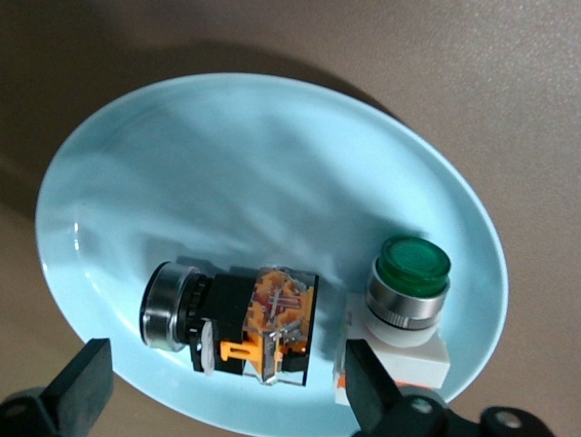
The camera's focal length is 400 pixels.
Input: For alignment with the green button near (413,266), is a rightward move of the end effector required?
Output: Yes
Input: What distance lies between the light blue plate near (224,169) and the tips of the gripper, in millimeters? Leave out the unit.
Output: 74
